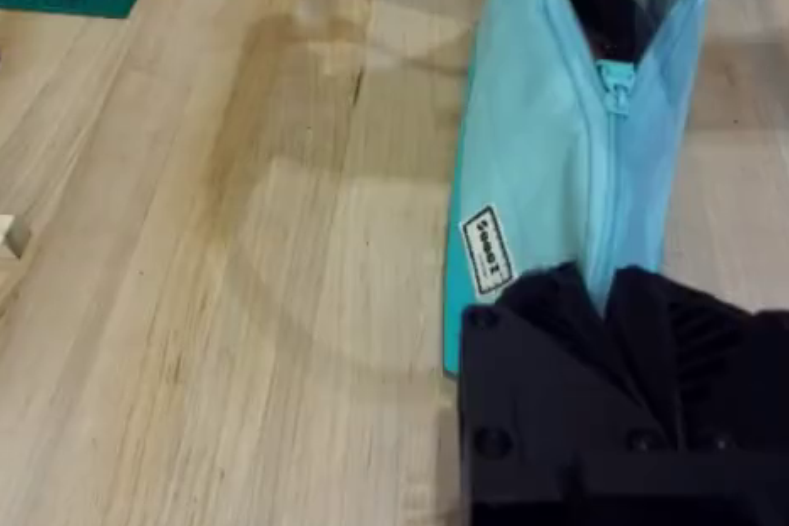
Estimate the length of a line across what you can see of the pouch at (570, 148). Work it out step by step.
Physical size: about 9.2 cm
Edge pixels: (461, 132), (676, 164)
Size in the image = sqrt((676 - 461)^2 + (164 - 132)^2) = 217 px
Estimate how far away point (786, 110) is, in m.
0.337
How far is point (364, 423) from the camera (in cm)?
24.8
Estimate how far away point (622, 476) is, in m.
0.088
